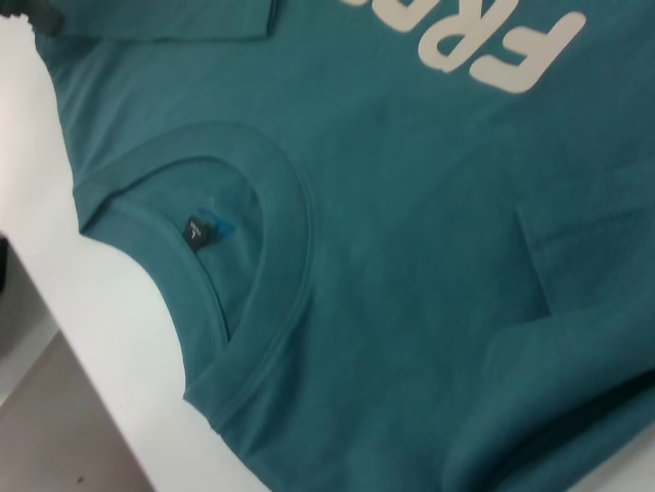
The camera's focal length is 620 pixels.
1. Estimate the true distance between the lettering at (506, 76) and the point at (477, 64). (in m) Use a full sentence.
The distance from the lettering at (506, 76) to the point at (477, 64) is 0.018 metres.
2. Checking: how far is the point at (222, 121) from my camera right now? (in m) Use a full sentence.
In this image, the depth of the point at (222, 121) is roughly 0.378 metres.
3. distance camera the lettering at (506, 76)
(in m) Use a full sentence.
The lettering at (506, 76) appears at a camera distance of 0.297 metres.
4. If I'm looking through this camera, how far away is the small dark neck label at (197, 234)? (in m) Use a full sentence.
The depth of the small dark neck label at (197, 234) is 0.347 metres.
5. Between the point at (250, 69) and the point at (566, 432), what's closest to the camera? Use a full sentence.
For the point at (250, 69) versus the point at (566, 432), closer to the camera is the point at (566, 432).
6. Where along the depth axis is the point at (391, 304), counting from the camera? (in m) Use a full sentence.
Seen from the camera, the point at (391, 304) lies at a depth of 0.282 metres.
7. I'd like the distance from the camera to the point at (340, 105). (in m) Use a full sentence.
Measured from the camera, the point at (340, 105) is 0.341 metres away.
